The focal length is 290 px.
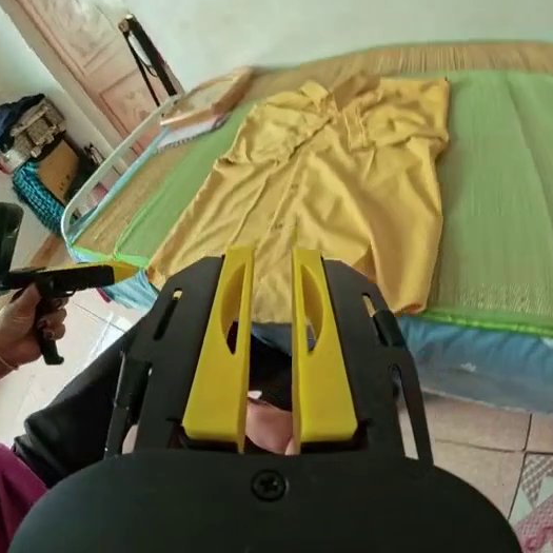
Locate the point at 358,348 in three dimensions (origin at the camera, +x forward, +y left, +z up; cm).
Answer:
(7.9, -2.3, -2.0)

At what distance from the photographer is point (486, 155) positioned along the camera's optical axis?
43.9 centimetres

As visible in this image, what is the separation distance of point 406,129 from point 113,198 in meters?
1.057

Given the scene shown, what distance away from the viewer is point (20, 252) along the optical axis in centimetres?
237.2

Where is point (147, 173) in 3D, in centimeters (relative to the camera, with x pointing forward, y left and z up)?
(104.1, 50.3, 39.8)

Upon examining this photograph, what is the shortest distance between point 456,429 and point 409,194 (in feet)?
2.183

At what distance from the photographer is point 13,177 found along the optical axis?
2.065 metres

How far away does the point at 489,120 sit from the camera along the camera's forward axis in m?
0.476

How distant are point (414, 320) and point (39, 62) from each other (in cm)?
274.6

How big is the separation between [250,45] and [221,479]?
4.748 ft

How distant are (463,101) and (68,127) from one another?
2.873 meters

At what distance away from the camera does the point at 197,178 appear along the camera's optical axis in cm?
82.1

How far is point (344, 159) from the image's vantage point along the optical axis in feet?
1.915

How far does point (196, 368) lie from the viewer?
7.2 centimetres

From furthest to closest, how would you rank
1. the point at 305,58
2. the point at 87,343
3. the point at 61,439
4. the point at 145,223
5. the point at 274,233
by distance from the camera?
the point at 87,343 → the point at 305,58 → the point at 145,223 → the point at 274,233 → the point at 61,439

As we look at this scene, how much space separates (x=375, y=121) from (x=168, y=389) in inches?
28.23

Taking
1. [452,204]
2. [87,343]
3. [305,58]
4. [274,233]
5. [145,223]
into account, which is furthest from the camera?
[87,343]

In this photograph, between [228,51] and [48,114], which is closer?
[228,51]

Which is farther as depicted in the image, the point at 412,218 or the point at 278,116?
the point at 278,116

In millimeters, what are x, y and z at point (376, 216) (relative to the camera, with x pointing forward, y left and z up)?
(457, -163, 96)

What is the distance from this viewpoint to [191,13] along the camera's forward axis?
3.141 ft

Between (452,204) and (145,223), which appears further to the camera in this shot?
(145,223)

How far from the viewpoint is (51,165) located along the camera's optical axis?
6.518ft
